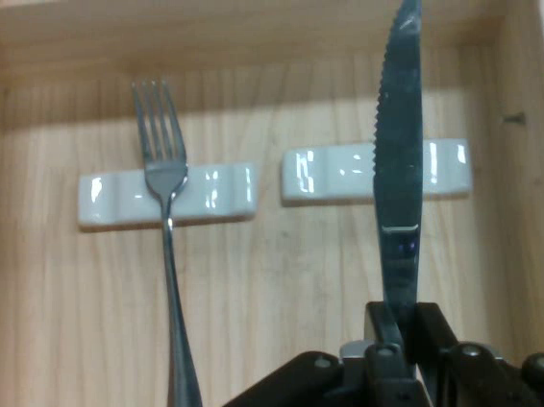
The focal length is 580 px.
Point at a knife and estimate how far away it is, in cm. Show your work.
Location: (398, 164)
Endpoints: (374, 168), (422, 168)
Apparent span = 422 − 374 = 48 px
Actual span ≈ 1.4 cm
Distance = focal length × actual span / apparent span = 580 × 1.4 / 48 = 16.9 cm
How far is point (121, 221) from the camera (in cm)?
34.8
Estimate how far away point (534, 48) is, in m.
0.285
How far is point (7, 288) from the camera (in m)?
0.353
